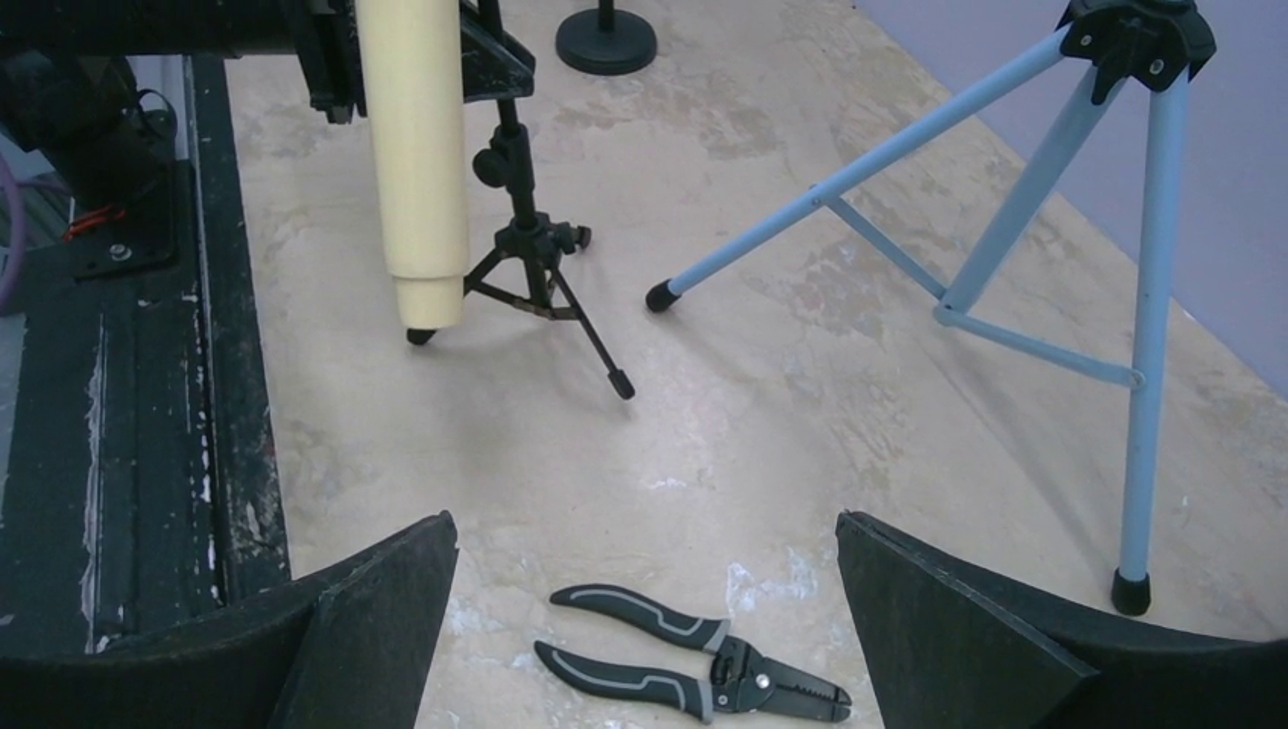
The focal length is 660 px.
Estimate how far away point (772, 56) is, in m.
0.723
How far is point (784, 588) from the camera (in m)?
0.400
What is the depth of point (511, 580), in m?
0.395
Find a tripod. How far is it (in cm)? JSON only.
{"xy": [1142, 38], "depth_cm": 28.6}
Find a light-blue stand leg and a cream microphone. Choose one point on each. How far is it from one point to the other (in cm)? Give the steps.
Light-blue stand leg: pixel (1039, 56), depth ≈ 31.5 cm
Cream microphone: pixel (409, 29), depth ≈ 20.8 cm
Difference across the image ≈ 26.7 cm
Depth difference = 31.5 - 20.8 = 10.7 cm
Distance = √(difference across the image² + depth difference²) = √(26.7² + 10.7²) = 28.8 cm
